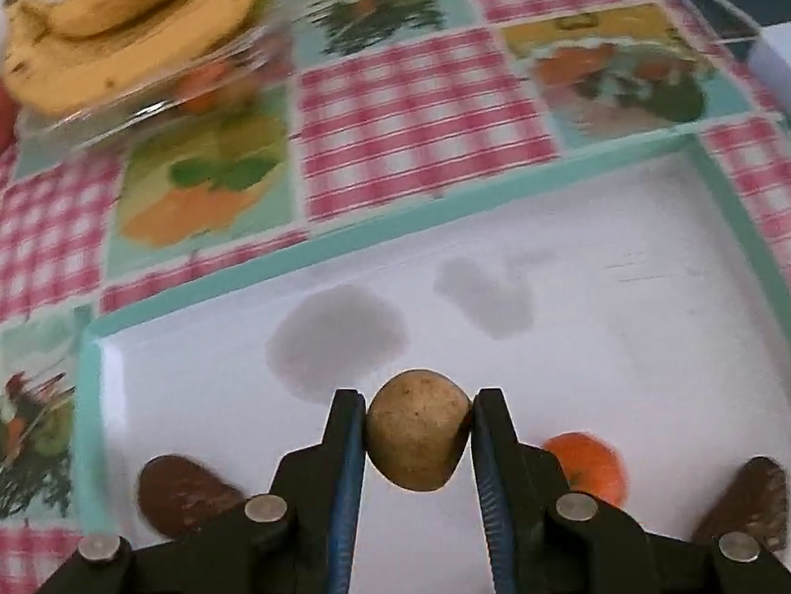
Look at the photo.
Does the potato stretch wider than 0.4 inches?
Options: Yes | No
Yes

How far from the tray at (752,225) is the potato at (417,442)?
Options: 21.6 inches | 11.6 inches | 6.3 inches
6.3 inches

